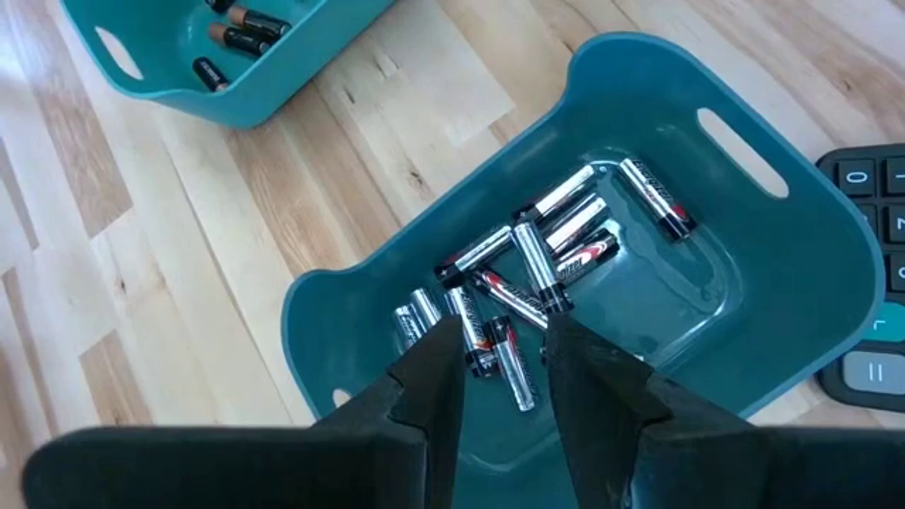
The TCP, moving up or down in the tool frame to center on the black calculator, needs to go 6.0 centimeters down.
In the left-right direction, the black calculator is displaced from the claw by 16.1 centimeters to the right.
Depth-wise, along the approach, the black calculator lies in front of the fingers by 6.9 centimeters.
